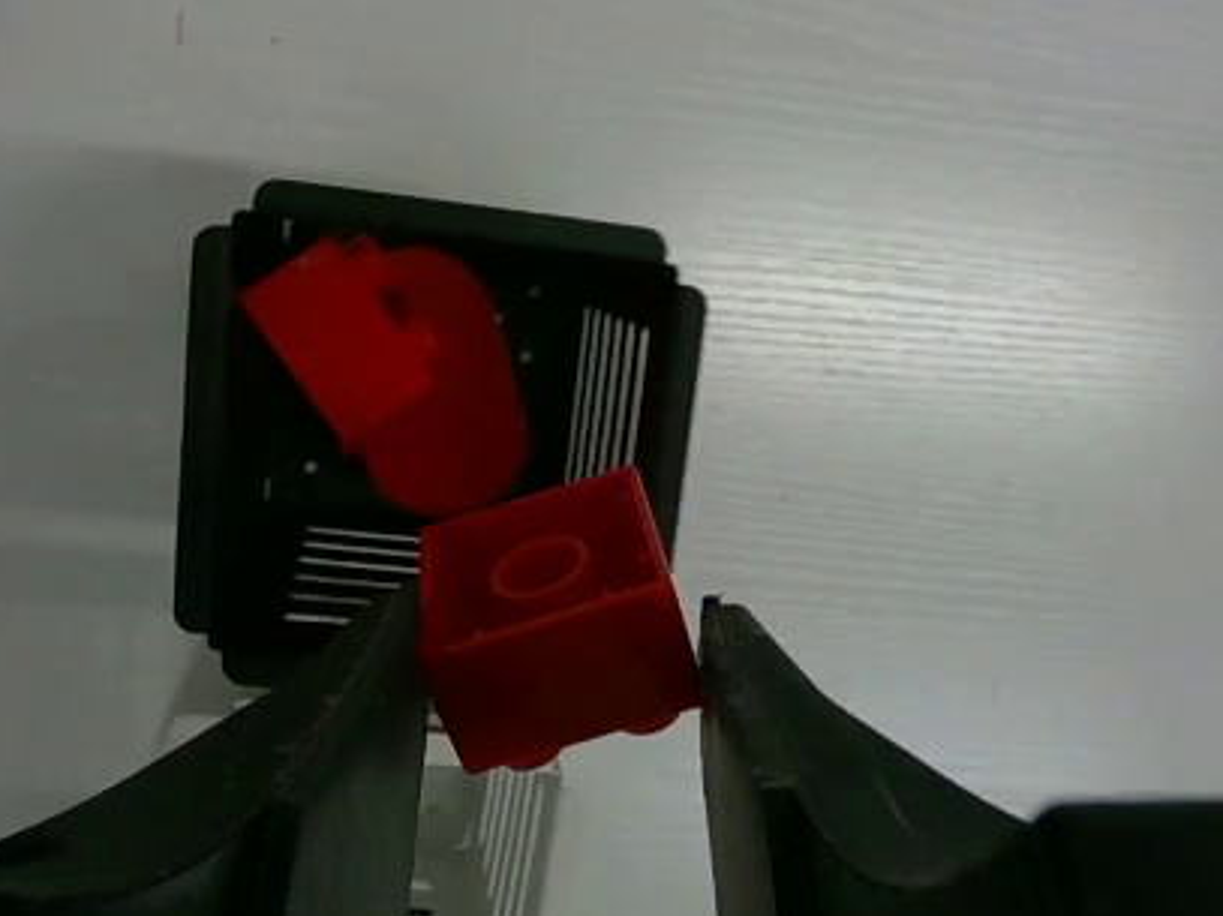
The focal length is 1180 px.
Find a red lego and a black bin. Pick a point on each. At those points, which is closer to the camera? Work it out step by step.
Red lego: at (557, 644), depth ~ 13.4 cm
Black bin: at (289, 539), depth ~ 26.9 cm
Comparison: 13.4 < 26.9
Closer to the camera: red lego
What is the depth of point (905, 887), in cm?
4.3
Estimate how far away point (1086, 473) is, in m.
0.345
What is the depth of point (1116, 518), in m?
0.350
